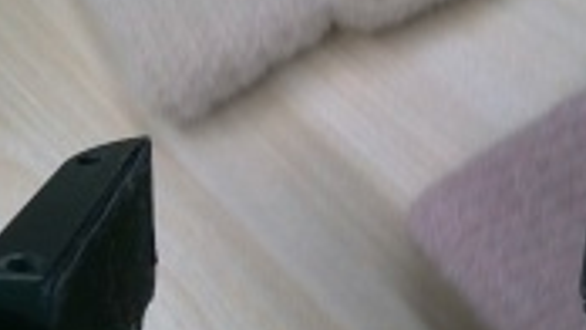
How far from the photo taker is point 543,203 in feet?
0.472

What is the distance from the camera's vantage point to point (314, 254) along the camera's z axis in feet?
0.557

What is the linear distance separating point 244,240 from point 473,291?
0.189 ft

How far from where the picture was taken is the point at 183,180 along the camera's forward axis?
18.3 centimetres

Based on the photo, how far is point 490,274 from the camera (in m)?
0.140

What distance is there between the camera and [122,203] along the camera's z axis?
0.086m

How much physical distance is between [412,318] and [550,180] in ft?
0.138

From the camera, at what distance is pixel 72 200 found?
8.2cm

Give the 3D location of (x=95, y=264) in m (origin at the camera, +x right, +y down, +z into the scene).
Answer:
(-0.020, 0.010, 0.077)

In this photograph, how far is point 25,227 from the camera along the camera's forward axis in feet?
0.249

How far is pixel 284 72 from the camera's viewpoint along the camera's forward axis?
0.187 meters

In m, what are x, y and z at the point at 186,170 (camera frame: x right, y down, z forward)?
(-0.026, 0.001, 0.184)

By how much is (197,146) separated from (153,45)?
28 millimetres

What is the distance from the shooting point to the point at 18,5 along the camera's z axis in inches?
8.39

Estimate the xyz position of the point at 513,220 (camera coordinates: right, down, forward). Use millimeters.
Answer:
(43, 11, 143)

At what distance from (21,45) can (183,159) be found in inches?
2.51
